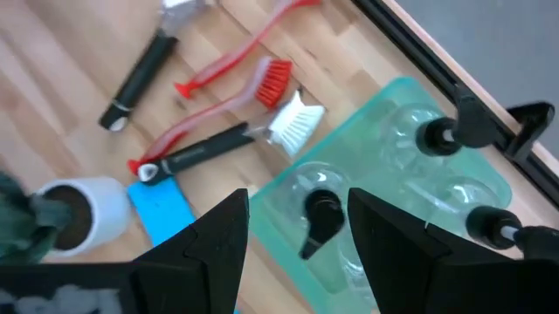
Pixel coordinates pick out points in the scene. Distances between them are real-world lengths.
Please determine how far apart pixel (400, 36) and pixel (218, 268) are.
about 41.5 cm
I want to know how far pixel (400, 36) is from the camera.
about 38.7 cm
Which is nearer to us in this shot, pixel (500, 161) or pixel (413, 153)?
pixel (413, 153)
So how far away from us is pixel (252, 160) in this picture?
about 40.1 cm
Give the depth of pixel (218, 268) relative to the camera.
about 6.6 cm
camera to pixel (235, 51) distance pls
about 39.8 cm
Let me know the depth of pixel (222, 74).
about 40.7 cm
